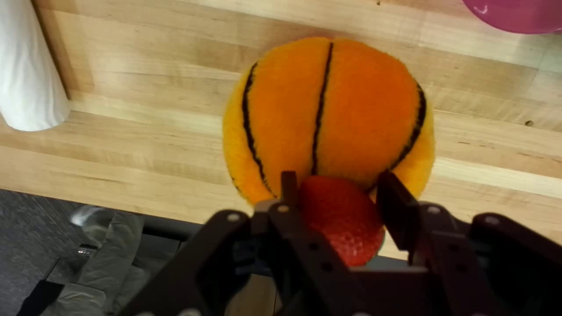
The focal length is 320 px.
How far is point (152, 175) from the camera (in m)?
0.40
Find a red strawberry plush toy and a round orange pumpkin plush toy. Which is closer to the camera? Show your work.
Red strawberry plush toy: pixel (336, 215), depth ≈ 14.2 cm
Round orange pumpkin plush toy: pixel (320, 110), depth ≈ 16.6 cm
Depths: 14.2 < 16.6
Answer: red strawberry plush toy
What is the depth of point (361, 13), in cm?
23.7
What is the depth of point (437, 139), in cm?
31.1
